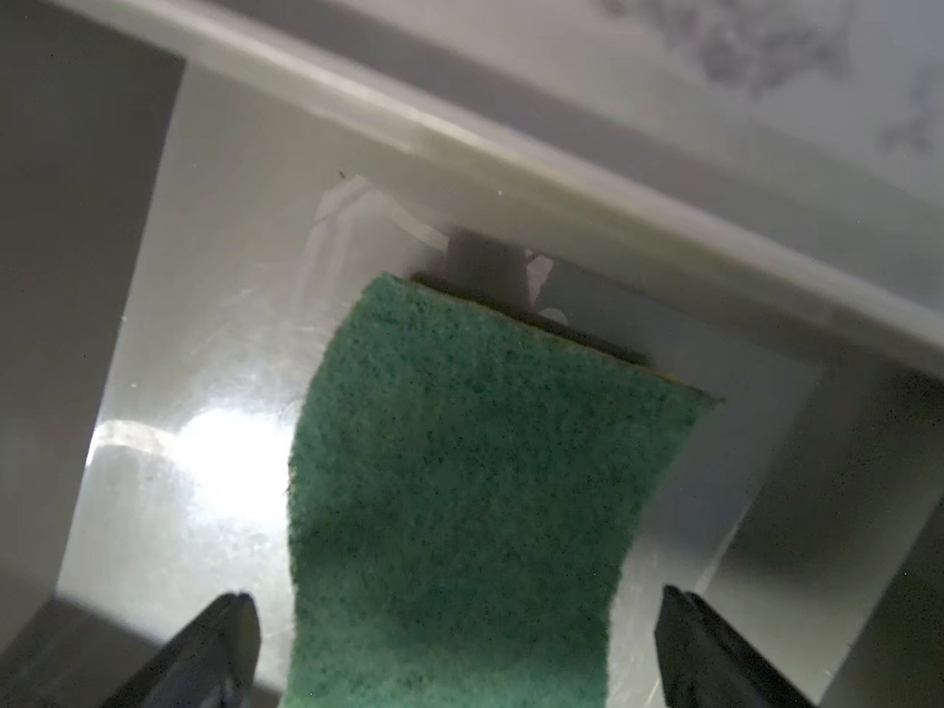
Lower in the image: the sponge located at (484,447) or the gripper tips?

the gripper tips

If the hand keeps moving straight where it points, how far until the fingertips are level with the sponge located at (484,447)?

1.0 centimetres

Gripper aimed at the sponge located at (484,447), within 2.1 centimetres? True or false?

false

